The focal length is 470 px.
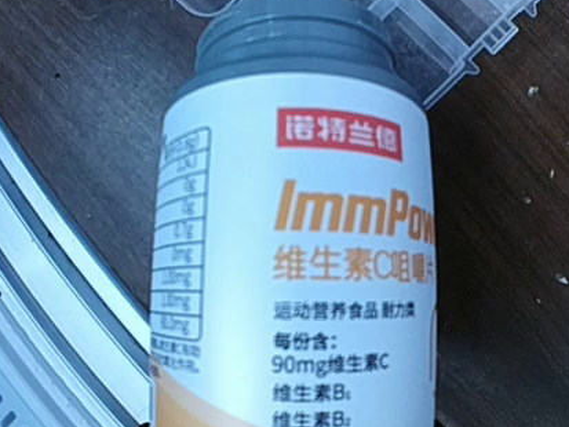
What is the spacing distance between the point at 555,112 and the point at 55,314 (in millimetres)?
209

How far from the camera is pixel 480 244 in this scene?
0.472ft

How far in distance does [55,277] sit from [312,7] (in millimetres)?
157

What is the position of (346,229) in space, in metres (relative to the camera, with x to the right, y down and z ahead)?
(0.009, 0.002, 0.064)

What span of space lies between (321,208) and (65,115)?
0.488 ft

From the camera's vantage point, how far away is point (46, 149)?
17.6 centimetres

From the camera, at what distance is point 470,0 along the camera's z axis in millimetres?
133

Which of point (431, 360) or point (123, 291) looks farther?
point (123, 291)

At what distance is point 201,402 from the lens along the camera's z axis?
0.204ft

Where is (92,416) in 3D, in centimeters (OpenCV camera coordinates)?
(-8.4, 9.0, 18.2)

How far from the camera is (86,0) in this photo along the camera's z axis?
16.7 centimetres

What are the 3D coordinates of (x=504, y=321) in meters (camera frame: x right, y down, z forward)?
(0.075, 0.037, 0.144)

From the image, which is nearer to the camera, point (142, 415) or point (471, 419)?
point (471, 419)

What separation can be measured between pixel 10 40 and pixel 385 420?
210 millimetres

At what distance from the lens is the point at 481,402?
14.8 cm

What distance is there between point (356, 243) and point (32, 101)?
171mm

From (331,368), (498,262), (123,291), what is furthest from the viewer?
(123,291)

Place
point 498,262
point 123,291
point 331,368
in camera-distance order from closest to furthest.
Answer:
point 331,368, point 498,262, point 123,291

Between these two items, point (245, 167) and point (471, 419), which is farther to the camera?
point (471, 419)

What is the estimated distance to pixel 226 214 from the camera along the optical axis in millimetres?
65

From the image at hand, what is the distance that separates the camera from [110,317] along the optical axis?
0.577 feet

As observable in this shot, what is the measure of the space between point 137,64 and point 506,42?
132 mm

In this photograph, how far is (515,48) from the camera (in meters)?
0.135
